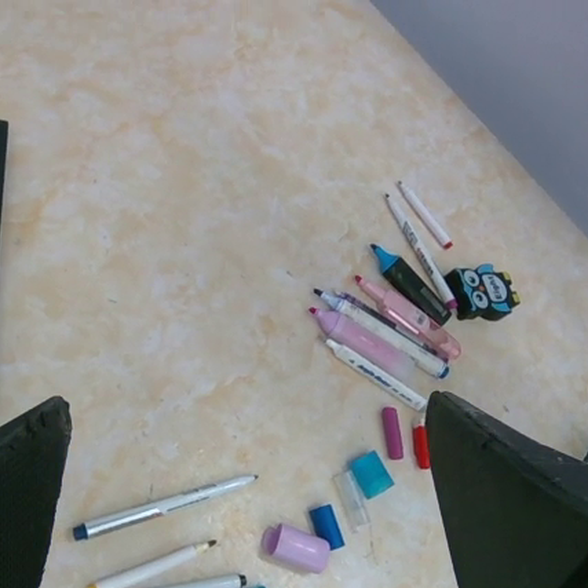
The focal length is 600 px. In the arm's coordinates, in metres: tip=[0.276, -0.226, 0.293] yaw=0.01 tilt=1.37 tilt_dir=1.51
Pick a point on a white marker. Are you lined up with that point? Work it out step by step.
White marker: at (142, 572)
Going straight down, the gripper lands at: (112, 555)
Gap right in the image ≈ 0.019 m
Gap up in the image ≈ -0.010 m
Image right, in the arm's axes = (cos(yaw), sin(yaw)) = (cos(0.01), sin(0.01)) = (1.000, 0.010)
Image up, in the arm's axes = (-sin(yaw), cos(yaw)) = (-0.010, 1.000)
Move = gap right × image right + gap up × image up = 0.019 × (1.000, 0.010) + (-0.010) × (-0.010, 1.000) = (0.019, -0.010) m
Goal = tip + move = (0.276, -0.226) + (0.019, -0.010) = (0.295, -0.236) m
Distance to move = √(0.019² + (-0.010)²) = 0.021 m
Lined up (within 0.02 m)? 0.021 ≥ 0.02, so no
